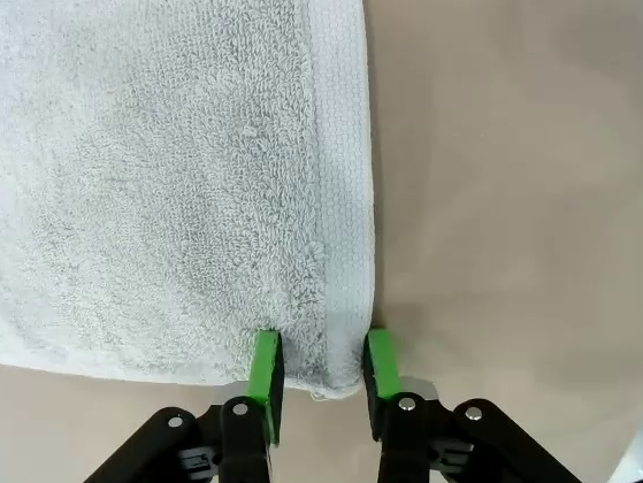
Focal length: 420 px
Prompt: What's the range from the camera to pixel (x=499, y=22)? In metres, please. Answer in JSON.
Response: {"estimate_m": 0.111}

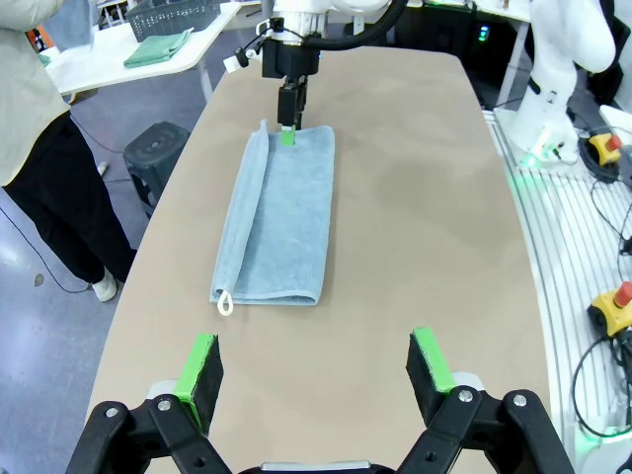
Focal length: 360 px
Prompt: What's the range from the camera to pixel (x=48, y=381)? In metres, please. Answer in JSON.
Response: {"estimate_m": 1.237}

